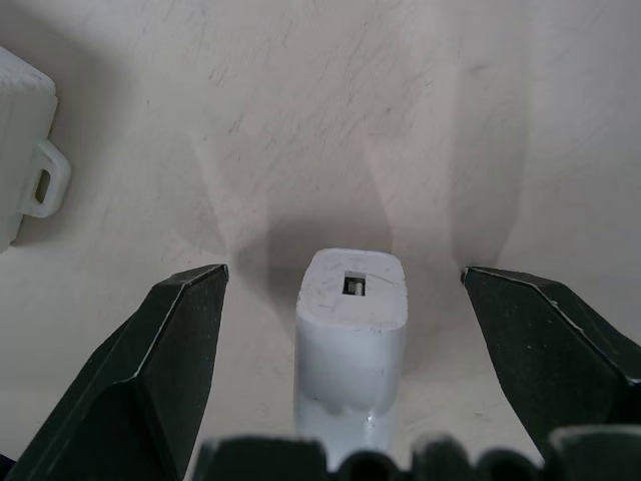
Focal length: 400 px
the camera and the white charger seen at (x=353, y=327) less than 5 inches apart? yep
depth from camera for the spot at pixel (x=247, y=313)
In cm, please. 11.5 centimeters
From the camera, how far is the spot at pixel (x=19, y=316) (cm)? 12.5 centimeters
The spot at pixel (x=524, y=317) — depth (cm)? 7.6 centimeters
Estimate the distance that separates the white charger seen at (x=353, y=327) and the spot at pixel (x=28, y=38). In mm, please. 97 millimeters
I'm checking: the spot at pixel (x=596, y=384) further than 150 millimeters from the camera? nope
